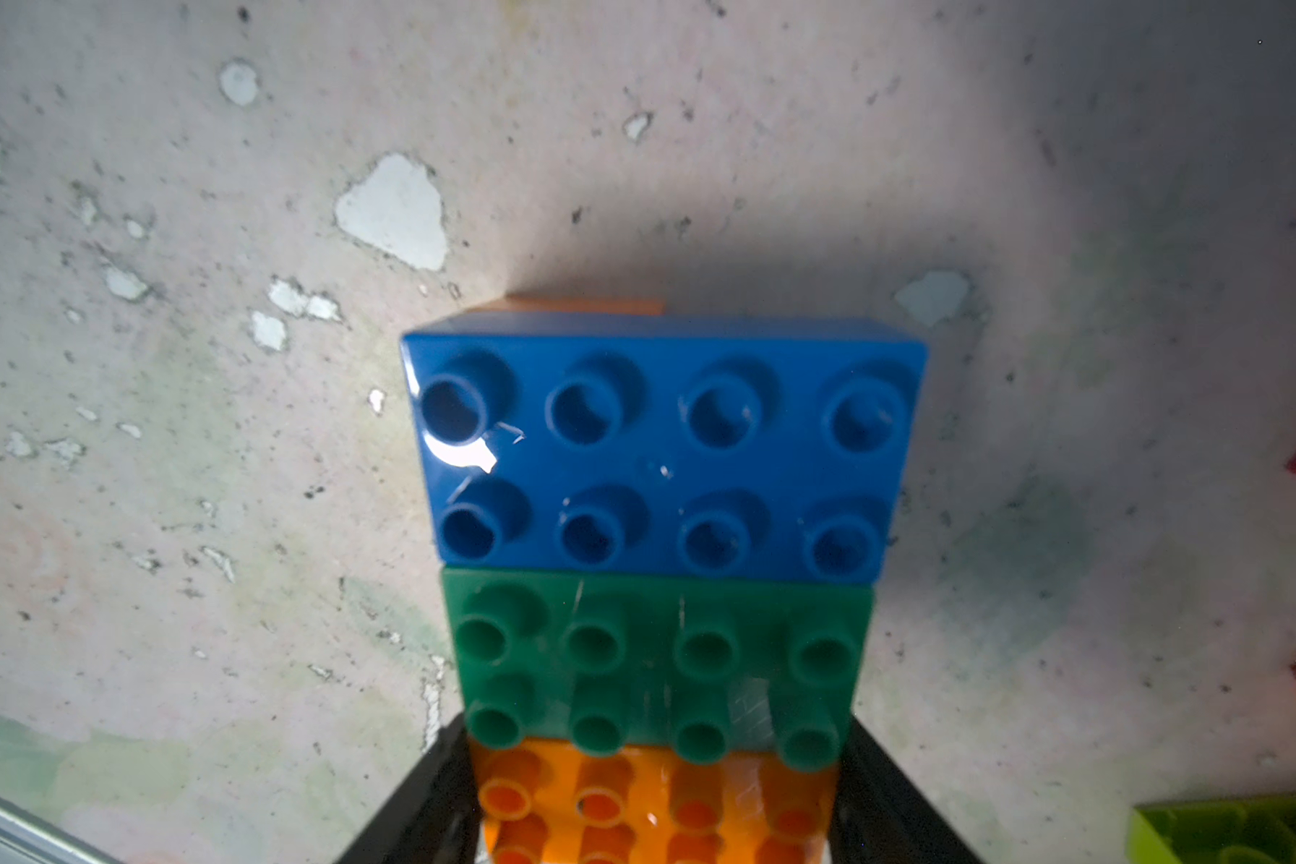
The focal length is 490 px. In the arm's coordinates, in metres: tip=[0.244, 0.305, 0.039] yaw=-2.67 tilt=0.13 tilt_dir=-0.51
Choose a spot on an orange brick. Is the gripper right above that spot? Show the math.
Orange brick: at (659, 808)
Where the gripper would land: (641, 726)
Gap right in the image ≈ 0.004 m
Gap up in the image ≈ -0.002 m
Image right, in the arm's axes = (cos(yaw), sin(yaw)) = (cos(-2.67), sin(-2.67)) = (-0.891, -0.454)
Image up, in the arm's axes = (-sin(yaw), cos(yaw)) = (0.454, -0.891)
Move = gap right × image right + gap up × image up = 0.004 × (-0.891, -0.454) + (-0.002) × (0.454, -0.891) = (-0.004, 0.000) m
Target = tip + move = (0.244, 0.305) + (-0.004, 0.000) = (0.240, 0.305) m
Length of the move = √((-0.004)² + 0.000²) = 0.004 m
Lined up (within 0.02 m)? 0.004 < 0.02, so yes
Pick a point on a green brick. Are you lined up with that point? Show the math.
Green brick: at (659, 661)
Where the gripper would land: (641, 726)
Gap right in the image ≈ 0.003 m
Gap up in the image ≈ 0.026 m
Image right, in the arm's axes = (cos(yaw), sin(yaw)) = (cos(-2.67), sin(-2.67)) = (-0.891, -0.454)
Image up, in the arm's axes = (-sin(yaw), cos(yaw)) = (0.454, -0.891)
Move = gap right × image right + gap up × image up = 0.003 × (-0.891, -0.454) + 0.026 × (0.454, -0.891) = (0.009, -0.025) m
Target = tip + move = (0.244, 0.305) + (0.009, -0.025) = (0.253, 0.280) m
Length of the move = √(0.009² + (-0.025)²) = 0.027 m
Lined up (within 0.02 m)? 0.027 ≥ 0.02, so no
